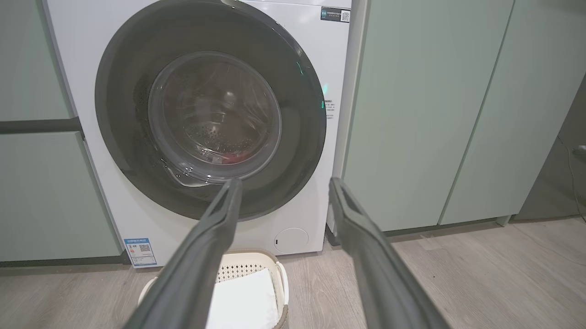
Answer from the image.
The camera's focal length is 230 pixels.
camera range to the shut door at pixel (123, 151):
50.2 cm
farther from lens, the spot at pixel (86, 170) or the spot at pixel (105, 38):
the spot at pixel (86, 170)
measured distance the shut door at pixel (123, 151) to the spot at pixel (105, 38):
23.4 cm
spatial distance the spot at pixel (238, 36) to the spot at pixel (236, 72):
8.1 cm
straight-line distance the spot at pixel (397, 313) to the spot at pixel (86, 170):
72.0 cm
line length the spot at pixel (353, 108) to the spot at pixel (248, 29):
31.1 cm
